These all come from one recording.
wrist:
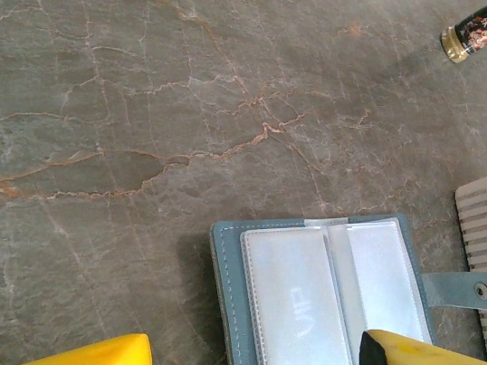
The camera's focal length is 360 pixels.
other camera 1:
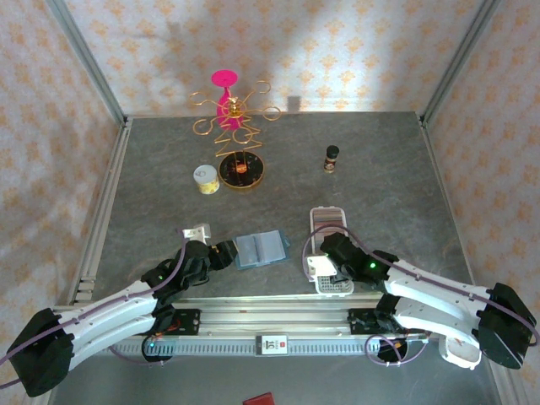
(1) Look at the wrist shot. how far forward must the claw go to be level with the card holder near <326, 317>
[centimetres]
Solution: 6.0
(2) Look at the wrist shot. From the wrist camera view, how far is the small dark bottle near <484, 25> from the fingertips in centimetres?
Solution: 43.1
